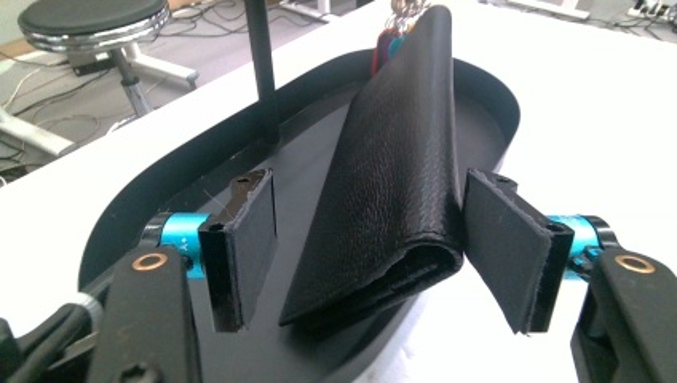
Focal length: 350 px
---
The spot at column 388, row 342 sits 15.6 cm from the camera.
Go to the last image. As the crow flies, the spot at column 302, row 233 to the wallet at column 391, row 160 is 7.7 cm.
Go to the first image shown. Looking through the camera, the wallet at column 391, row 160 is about 14.5 cm away.
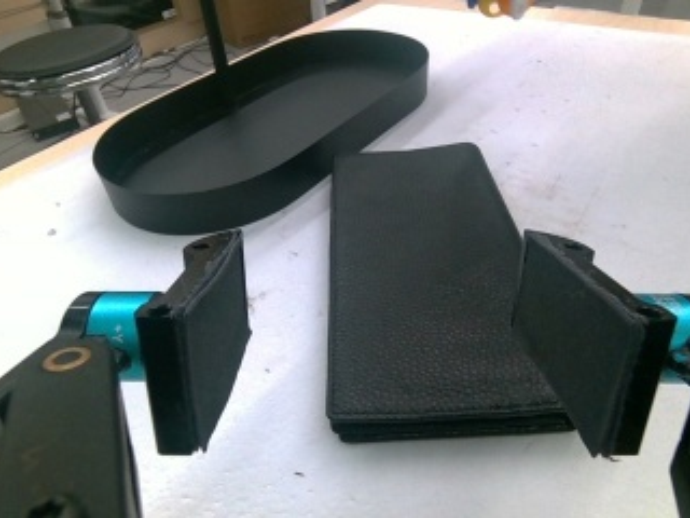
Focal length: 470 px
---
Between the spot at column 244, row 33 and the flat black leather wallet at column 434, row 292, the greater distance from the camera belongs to the spot at column 244, row 33.
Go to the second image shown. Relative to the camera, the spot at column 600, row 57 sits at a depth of 43.4 cm.
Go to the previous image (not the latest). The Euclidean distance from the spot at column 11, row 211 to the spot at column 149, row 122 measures 11.8 cm.
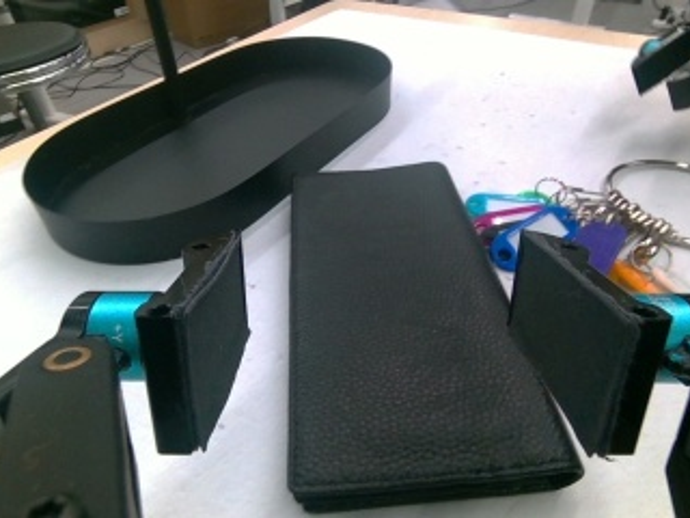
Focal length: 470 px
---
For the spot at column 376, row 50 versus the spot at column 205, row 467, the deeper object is the spot at column 376, row 50.
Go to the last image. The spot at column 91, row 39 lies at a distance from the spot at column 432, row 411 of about 285.9 cm.
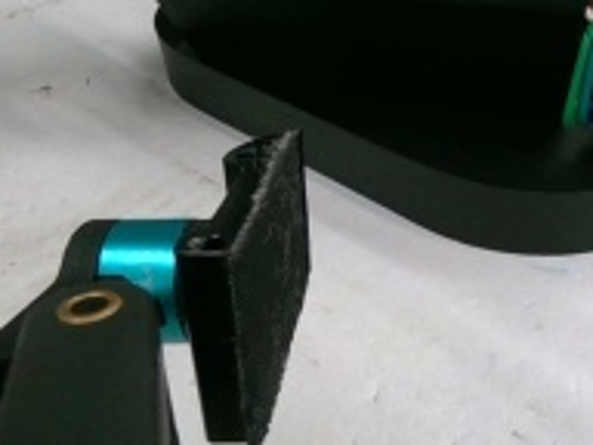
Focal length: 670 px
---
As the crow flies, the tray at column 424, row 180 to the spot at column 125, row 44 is 24.3 cm.
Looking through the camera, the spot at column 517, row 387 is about 19.8 cm away.
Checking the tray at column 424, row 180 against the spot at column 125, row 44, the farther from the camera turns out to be the spot at column 125, row 44.
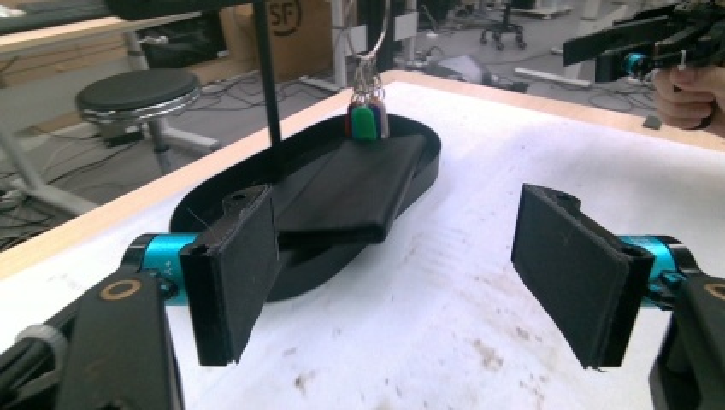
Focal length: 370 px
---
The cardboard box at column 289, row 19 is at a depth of 238.7 cm.
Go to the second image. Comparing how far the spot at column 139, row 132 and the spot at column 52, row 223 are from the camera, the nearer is the spot at column 52, row 223.
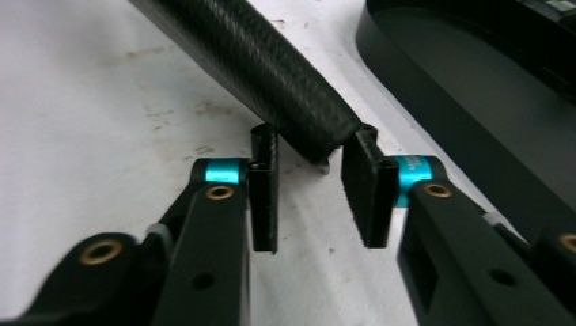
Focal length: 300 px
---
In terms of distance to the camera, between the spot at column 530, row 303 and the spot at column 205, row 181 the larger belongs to the spot at column 205, row 181.
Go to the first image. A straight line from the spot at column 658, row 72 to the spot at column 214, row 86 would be 43.2 cm long.
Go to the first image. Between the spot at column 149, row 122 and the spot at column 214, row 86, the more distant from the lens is the spot at column 214, row 86.
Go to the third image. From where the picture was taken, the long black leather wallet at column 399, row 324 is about 19.5 cm away.
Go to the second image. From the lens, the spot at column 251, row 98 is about 42.0 cm away.
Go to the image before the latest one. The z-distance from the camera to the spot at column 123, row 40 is 159.4 cm.
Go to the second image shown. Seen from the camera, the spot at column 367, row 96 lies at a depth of 40.5 cm.
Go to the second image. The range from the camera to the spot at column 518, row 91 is 39.2 cm.
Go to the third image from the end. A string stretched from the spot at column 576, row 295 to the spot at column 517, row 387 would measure 4.7 cm.
